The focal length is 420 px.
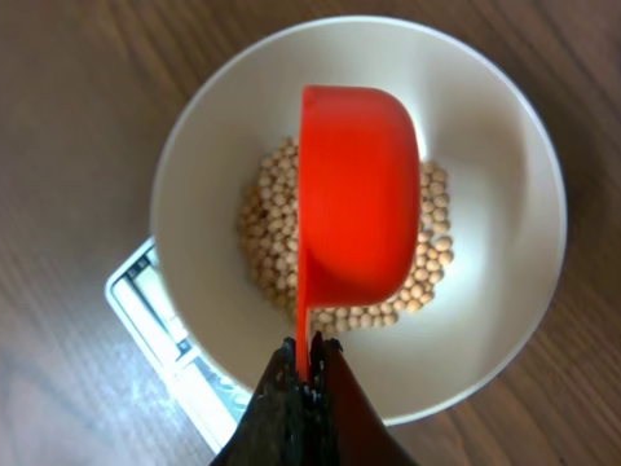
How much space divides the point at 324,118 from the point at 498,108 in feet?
0.34

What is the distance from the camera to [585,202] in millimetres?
253

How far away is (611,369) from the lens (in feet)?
0.81

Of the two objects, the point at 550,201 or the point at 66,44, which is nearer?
the point at 550,201

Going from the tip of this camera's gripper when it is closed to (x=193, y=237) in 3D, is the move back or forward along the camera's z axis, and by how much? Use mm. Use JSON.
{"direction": "forward", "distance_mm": 102}

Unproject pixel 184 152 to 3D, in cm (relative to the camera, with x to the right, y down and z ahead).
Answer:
(-5.6, -3.6, 18.4)

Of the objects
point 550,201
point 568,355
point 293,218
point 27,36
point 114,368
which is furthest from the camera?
point 27,36

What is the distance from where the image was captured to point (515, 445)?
0.25 m

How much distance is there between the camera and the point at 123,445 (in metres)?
0.28

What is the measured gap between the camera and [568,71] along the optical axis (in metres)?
0.26

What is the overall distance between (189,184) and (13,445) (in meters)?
0.26

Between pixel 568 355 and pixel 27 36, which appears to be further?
pixel 27 36

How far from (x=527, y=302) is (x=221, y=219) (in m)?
0.14

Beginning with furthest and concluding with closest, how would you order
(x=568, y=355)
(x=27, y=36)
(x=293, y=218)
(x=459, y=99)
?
(x=27, y=36) → (x=568, y=355) → (x=293, y=218) → (x=459, y=99)

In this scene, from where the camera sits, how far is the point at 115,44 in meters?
0.30

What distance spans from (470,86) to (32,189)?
11.90 inches

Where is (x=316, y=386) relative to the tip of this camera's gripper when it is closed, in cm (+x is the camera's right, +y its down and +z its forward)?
(0.5, -0.6, -1.6)

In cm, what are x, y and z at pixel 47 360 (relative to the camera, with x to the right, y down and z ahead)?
(-19.1, 9.2, 29.5)

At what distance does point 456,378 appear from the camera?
16.9cm

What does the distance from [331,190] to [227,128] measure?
121 mm

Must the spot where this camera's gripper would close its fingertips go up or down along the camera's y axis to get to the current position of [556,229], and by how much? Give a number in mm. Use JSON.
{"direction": "up", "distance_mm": 36}

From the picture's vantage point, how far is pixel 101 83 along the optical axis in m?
0.30

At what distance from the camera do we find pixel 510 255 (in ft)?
0.60

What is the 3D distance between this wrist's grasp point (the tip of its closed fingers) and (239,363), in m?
0.10

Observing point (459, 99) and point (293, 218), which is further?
point (293, 218)

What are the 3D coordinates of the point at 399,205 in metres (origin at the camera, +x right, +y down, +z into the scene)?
(0.020, -0.006, 0.096)

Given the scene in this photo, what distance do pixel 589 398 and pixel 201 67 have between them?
12.58 inches
